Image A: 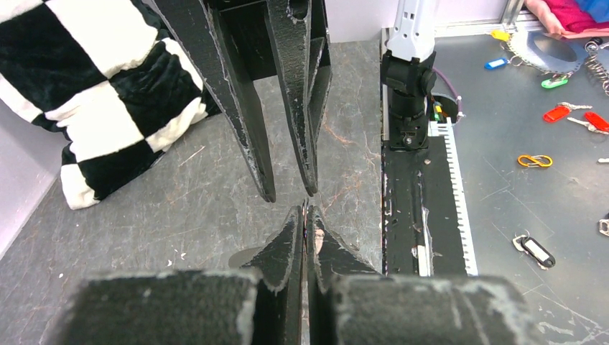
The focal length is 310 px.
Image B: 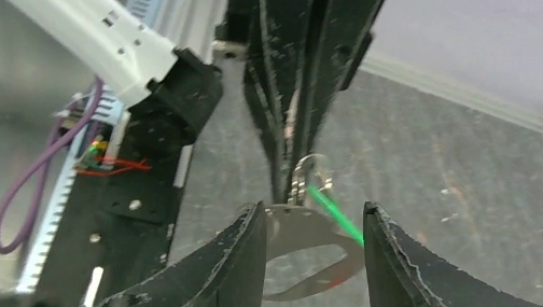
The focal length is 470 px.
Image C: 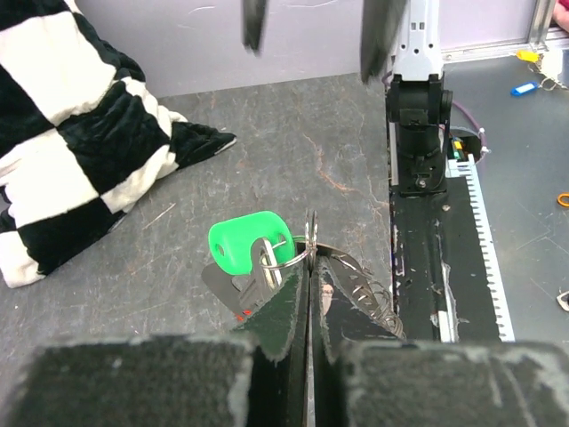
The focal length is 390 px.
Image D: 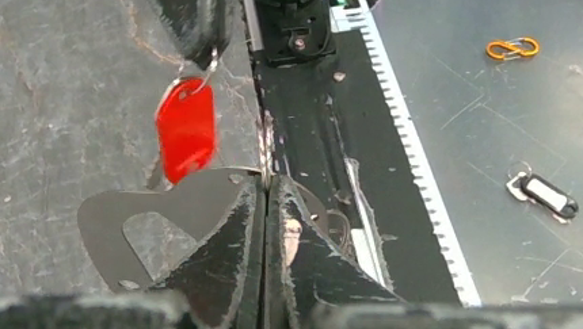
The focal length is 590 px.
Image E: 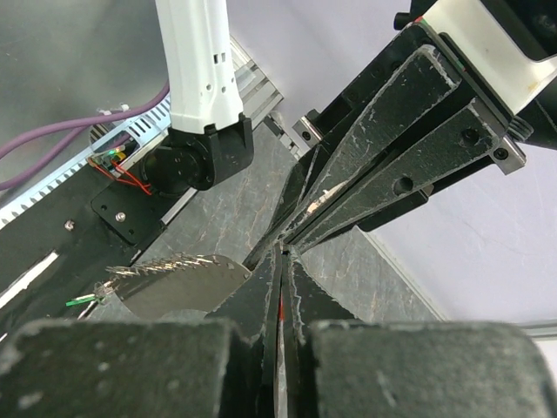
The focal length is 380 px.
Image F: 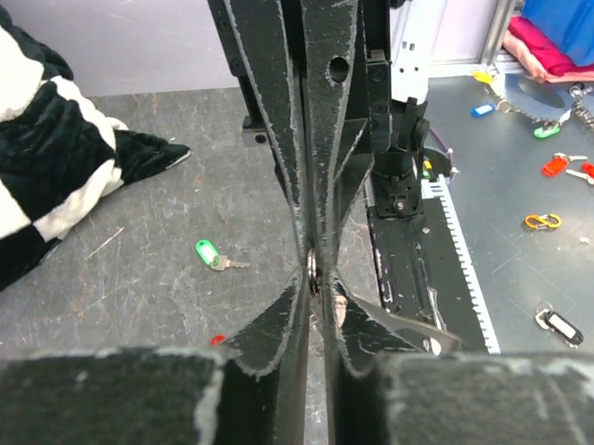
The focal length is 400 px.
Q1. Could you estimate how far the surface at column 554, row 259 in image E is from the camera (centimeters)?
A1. 68cm

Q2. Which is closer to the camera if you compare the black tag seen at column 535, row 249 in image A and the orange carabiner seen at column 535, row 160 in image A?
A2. the black tag

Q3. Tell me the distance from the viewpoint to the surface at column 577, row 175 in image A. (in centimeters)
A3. 49cm

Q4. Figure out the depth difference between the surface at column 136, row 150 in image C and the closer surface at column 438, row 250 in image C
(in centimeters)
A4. 15cm

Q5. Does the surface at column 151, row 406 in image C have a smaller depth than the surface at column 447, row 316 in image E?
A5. yes

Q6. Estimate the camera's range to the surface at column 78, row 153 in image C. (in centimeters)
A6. 60cm

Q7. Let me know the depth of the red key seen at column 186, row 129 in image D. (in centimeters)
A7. 19cm

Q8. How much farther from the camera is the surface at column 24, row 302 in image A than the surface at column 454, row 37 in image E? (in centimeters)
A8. 37cm

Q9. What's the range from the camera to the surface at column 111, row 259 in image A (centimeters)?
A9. 54cm

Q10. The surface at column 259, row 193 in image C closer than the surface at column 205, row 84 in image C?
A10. yes

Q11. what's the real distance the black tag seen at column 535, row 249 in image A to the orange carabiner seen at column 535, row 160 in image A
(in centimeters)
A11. 17cm

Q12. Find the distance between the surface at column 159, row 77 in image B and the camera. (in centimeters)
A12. 44cm

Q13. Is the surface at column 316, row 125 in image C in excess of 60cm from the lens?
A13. yes

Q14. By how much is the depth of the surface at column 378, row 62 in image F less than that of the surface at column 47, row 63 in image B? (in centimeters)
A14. 41cm

